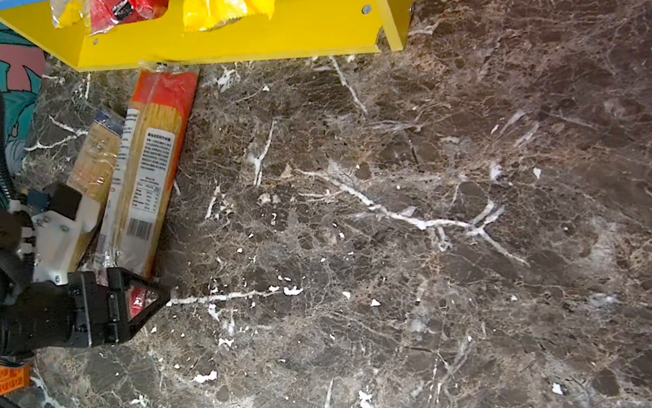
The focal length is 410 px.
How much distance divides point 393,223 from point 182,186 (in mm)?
269

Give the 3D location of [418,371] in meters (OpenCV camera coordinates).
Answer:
(0.078, 0.134, 0.346)

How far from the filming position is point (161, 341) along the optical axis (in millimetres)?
457

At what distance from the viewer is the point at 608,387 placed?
0.30m

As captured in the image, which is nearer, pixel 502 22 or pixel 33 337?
pixel 33 337

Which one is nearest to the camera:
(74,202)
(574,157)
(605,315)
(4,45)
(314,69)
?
(605,315)

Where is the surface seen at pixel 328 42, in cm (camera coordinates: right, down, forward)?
(0.0, -15.3, 46.2)

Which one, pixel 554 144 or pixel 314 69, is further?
pixel 314 69

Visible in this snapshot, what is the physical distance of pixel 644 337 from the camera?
11.91 inches

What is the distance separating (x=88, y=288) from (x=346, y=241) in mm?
244

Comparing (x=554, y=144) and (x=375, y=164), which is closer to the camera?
(x=554, y=144)

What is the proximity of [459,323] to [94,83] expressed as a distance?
0.60m

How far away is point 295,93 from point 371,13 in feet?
0.34

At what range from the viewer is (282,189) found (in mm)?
448

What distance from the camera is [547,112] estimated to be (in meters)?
0.37

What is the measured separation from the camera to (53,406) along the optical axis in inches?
19.53

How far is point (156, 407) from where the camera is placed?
0.43 m

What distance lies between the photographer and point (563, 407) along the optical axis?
30.5cm

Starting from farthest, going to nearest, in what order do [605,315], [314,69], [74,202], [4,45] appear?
[4,45] > [314,69] > [74,202] > [605,315]

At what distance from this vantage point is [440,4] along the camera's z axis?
434 millimetres

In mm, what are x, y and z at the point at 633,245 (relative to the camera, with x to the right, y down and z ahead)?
(221, 31, 321)

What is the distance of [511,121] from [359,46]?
0.16m

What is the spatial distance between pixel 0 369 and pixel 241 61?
1.723 feet
